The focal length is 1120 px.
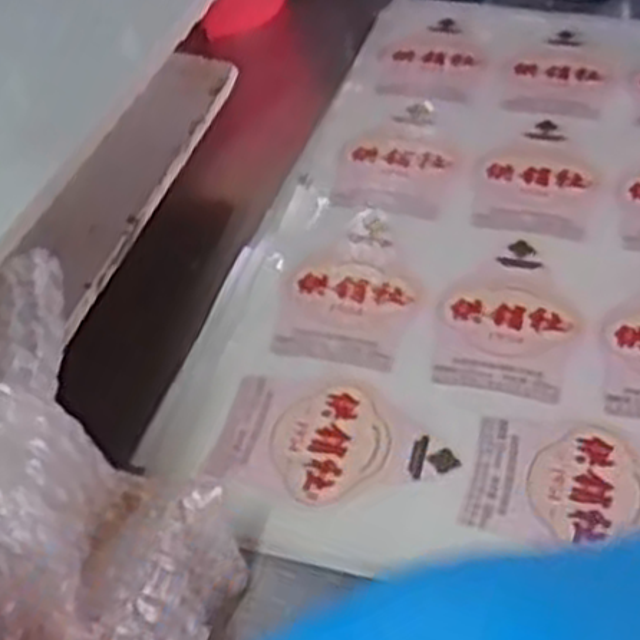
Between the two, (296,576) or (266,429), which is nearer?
(296,576)

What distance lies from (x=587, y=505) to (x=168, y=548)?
6.24 inches

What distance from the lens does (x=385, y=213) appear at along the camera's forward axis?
54.8cm

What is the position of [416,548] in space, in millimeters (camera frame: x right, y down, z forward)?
(35, 82, 411)

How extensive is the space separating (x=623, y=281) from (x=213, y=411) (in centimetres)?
19.3

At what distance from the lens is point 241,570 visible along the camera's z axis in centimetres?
40.3

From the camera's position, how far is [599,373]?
0.466 m

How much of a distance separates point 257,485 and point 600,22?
40.8cm

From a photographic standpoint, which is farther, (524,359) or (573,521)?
(524,359)

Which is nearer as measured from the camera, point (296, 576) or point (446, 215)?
point (296, 576)

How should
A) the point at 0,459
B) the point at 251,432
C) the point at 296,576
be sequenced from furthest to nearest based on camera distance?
1. the point at 251,432
2. the point at 296,576
3. the point at 0,459

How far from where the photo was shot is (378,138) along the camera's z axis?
59.3 cm

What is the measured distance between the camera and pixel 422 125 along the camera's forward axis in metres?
0.601

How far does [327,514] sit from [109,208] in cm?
15.9

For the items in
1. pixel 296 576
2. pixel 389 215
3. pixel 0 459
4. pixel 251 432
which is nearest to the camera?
pixel 0 459

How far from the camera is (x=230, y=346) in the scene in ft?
1.596

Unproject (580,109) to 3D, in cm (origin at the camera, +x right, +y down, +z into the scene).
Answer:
(14.3, -11.6, 61.0)

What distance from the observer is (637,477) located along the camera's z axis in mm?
429

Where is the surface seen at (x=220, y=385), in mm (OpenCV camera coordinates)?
(-41, 27, 469)

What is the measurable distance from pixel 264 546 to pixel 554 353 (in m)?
0.150

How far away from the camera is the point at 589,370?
468 millimetres

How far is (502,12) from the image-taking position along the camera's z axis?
0.697 metres

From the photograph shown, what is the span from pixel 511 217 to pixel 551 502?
0.165 meters
